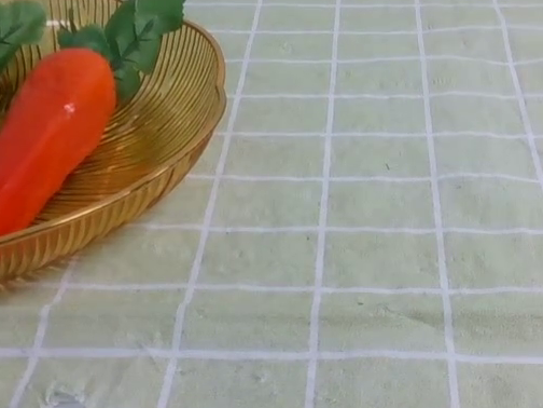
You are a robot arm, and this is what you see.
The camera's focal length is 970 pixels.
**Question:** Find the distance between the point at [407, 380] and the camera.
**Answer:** About 32.8 centimetres from the camera.

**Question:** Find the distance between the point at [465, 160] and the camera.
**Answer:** About 44.9 centimetres from the camera.

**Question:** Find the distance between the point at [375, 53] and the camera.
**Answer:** About 54.6 centimetres from the camera.

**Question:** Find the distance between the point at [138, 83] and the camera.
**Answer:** About 48.9 centimetres from the camera.

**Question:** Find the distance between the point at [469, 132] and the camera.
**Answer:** About 47.0 centimetres from the camera.

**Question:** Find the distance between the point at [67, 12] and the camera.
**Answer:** About 51.5 centimetres from the camera.

